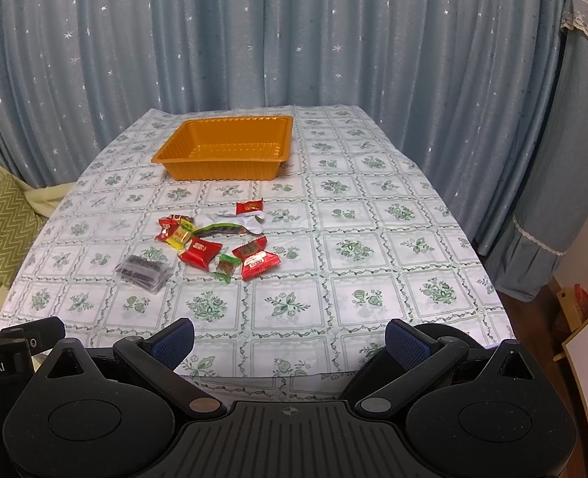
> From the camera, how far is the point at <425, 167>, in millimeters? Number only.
1107
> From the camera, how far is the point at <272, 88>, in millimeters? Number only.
928
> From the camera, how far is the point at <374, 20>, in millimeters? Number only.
788
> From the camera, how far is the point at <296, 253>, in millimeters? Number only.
417
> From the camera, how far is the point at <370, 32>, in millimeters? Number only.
815
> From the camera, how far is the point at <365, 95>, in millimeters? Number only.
977
